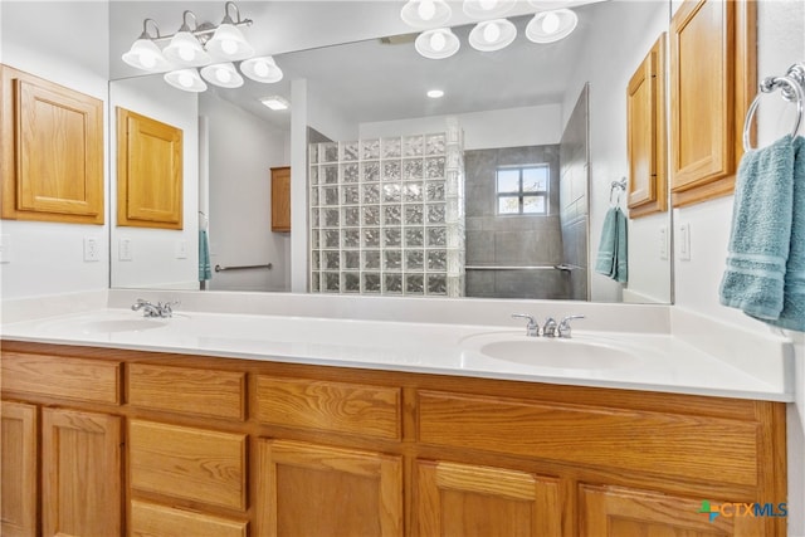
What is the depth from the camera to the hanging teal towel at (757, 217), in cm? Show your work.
Opposite edges: (786, 134), (766, 322)
True span across the line of sight ≈ 32.7 cm
Apparent span = sqrt((786 - 766)^2 + (322 - 134)^2) = 189 px
Focal length ≈ 410 px
Distance = focal length * true span / apparent span = 410 * 32.7 / 189 = 70.9 cm
